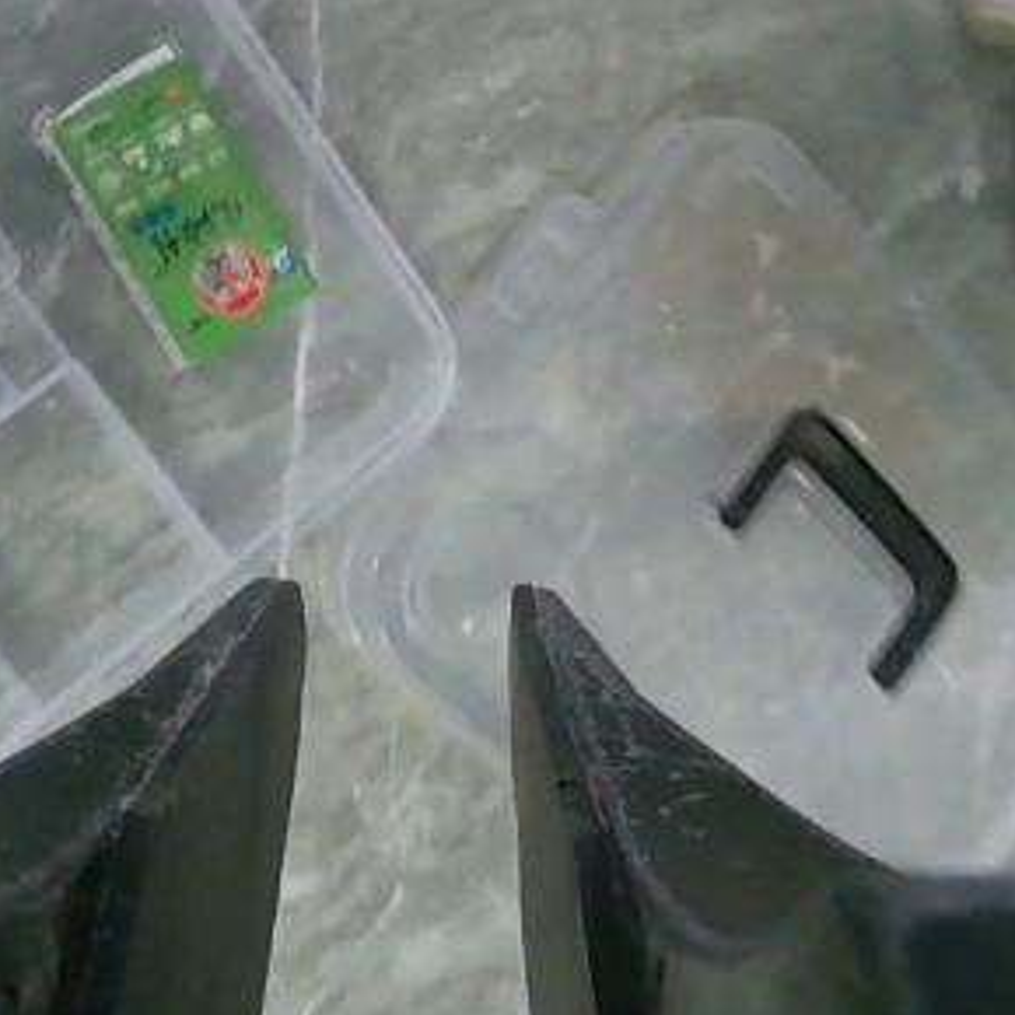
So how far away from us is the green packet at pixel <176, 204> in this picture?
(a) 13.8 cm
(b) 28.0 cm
(b) 28.0 cm
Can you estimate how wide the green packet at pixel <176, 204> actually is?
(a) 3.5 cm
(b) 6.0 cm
(a) 3.5 cm
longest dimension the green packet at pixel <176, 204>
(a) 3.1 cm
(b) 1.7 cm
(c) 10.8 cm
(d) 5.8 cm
(d) 5.8 cm
